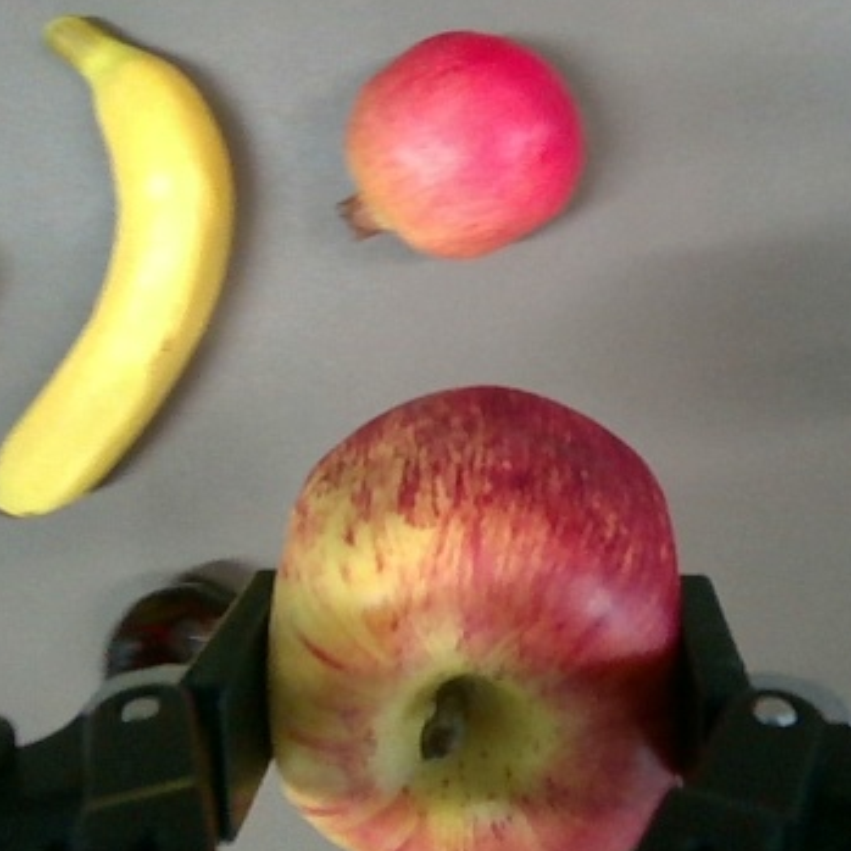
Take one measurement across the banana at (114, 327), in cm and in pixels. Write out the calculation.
Real size ≈ 16.3 cm
Endpoints: (95, 486), (148, 52)
Size in the image = √((148 - 95)² + (486 - 52)²) = 437 px
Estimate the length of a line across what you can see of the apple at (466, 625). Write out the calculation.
Real size ≈ 5.9 cm
Endpoints: (271, 625), (679, 625)
Size in the image = 679 - 271 = 408 px
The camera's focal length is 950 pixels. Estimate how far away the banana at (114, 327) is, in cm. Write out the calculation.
Distance = focal length · real size / size in the image = 950 · 16.3 / 437 = 35.4 cm
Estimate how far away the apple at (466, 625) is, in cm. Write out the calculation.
Distance = focal length · real size / size in the image = 950 · 5.9 / 408 = 13.7 cm
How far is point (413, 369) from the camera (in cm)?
37.5
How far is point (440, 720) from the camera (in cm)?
13.5
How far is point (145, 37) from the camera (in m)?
0.36
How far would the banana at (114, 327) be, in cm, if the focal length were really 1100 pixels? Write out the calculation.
Distance = focal length · real size / size in the image = 1100 · 16.3 / 437 = 41.0 cm
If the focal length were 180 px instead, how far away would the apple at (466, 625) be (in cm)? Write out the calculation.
Distance = focal length · real size / size in the image = 180 · 5.9 / 408 = 2.6 cm
